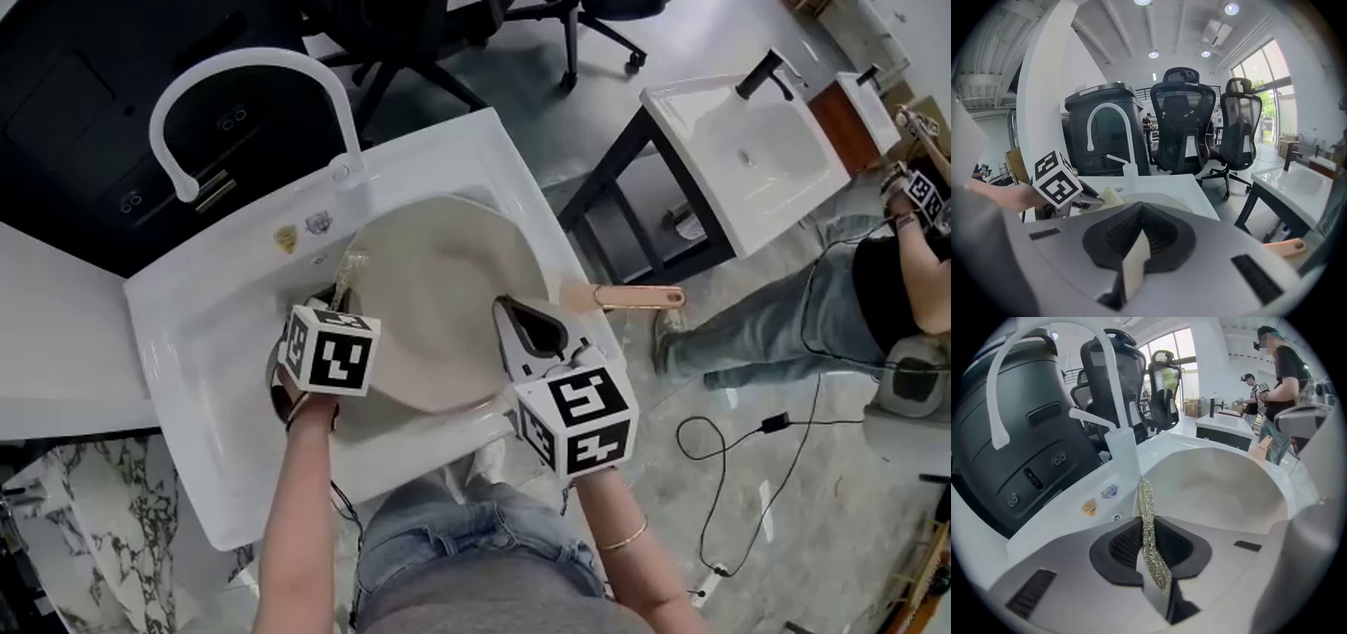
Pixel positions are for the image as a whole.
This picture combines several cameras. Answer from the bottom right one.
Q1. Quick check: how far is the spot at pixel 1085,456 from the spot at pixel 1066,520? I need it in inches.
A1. 11.1

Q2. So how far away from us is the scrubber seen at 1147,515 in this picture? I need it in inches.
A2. 3.8

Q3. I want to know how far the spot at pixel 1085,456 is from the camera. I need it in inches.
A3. 13.9

